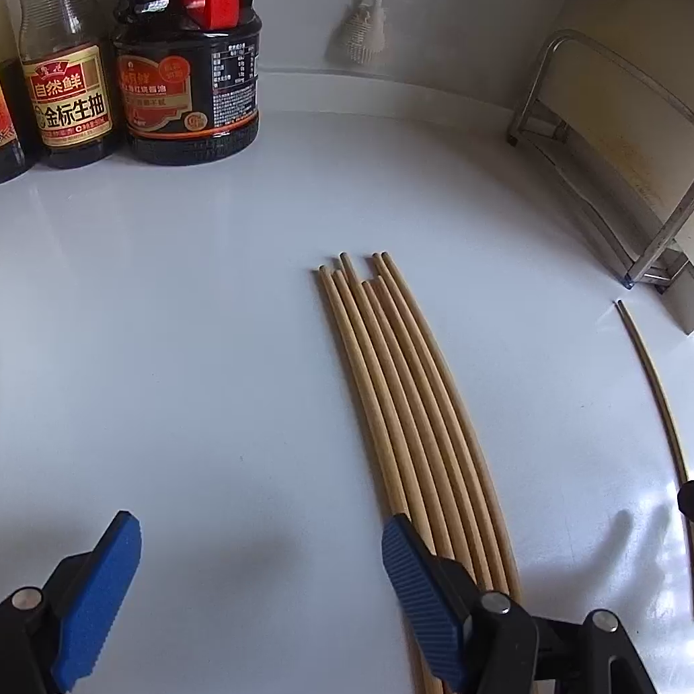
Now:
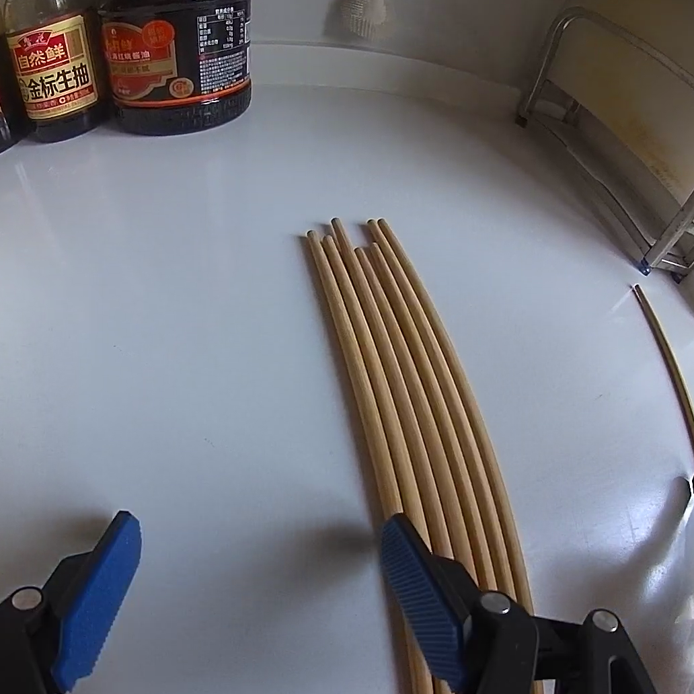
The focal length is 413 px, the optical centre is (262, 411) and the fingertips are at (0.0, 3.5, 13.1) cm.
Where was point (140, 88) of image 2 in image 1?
[156, 120]
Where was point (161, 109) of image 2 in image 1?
[175, 141]
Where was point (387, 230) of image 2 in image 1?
[389, 262]
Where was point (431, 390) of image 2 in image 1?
[430, 407]
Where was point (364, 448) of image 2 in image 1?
[373, 459]
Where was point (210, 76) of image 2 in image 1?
[222, 110]
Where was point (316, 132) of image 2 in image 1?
[321, 162]
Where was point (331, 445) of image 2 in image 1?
[346, 457]
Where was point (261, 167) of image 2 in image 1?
[272, 200]
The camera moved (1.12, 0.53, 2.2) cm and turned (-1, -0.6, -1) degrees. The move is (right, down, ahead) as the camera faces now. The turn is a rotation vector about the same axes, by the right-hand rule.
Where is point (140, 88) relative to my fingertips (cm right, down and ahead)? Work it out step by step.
In image 1: (156, 120)
Lens distortion: too large to triangulate
Depth ≈ 19.0 cm
Right of the camera ≈ -7.6 cm
Down from the camera ≈ -20.1 cm
From the fingertips = (right, down, depth) - fingertips = (-7.6, -20.1, 19.0) - (0.0, 3.5, 13.1) = (-7.6, -23.6, 5.9) cm
Between the fingers? no
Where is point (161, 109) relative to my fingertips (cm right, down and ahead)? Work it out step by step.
In image 1: (175, 141)
Lens distortion: too large to triangulate
Depth ≈ 20.4 cm
Right of the camera ≈ -6.4 cm
Down from the camera ≈ -19.1 cm
From the fingertips = (right, down, depth) - fingertips = (-6.4, -19.1, 20.4) - (0.0, 3.5, 13.1) = (-6.4, -22.6, 7.3) cm
Between the fingers? no
